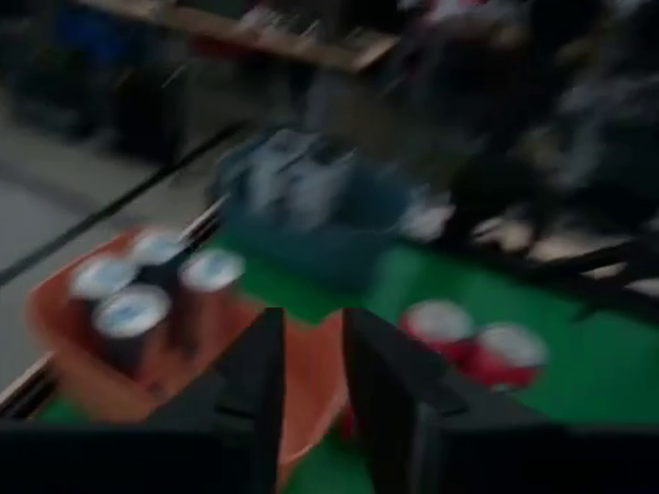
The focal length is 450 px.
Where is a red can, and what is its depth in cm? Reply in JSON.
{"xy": [437, 321], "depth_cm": 42.9}
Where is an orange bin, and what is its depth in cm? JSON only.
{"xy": [120, 398], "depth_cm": 33.3}
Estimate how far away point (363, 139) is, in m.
3.152
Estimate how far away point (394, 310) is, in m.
0.623
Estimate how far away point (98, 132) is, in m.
2.759
